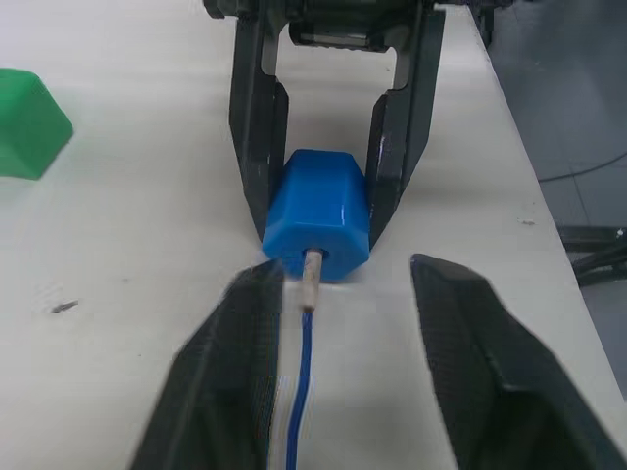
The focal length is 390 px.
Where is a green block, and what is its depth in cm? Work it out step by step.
Position in the image: (35, 127)
Edges: (36, 74), (36, 179)
Size in the image = 179 − 74 = 105 px
Real size ≈ 3.9 cm
Distance = focal length × real size / size in the image = 390 × 3.9 / 105 = 14.5 cm
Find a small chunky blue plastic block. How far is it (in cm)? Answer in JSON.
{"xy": [318, 211], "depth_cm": 10.7}
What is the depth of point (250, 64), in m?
0.112
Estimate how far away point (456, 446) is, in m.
0.070
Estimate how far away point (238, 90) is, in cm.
11.4
